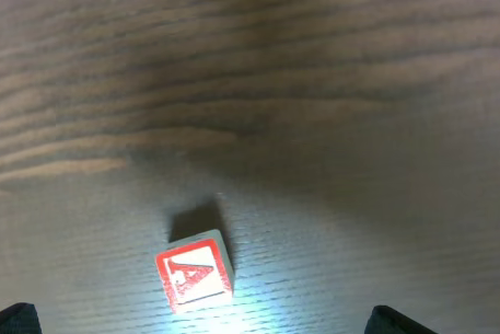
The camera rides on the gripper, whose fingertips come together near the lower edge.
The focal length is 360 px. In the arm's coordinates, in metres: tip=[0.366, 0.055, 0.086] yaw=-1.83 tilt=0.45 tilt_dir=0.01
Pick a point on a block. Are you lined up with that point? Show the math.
Block: at (194, 267)
Spot straight below the gripper: (214, 268)
Error right in the image ≈ -0.009 m
Error up in the image ≈ 0.001 m
Image right, in the arm's axes = (cos(yaw), sin(yaw)) = (cos(-1.83), sin(-1.83)) = (-0.256, -0.967)
Image up, in the arm's axes = (-sin(yaw), cos(yaw)) = (0.967, -0.256)
Move = error right × image right + error up × image up = -0.009 × (-0.256, -0.967) + 0.001 × (0.967, -0.256) = (0.003, 0.008) m
Target = tip + move = (0.366, 0.055) + (0.003, 0.008) = (0.369, 0.063) m
Distance to move = √(0.003² + 0.008²) = 0.009 m
Lined up (within 0.02 m)? 0.009 < 0.02, so yes
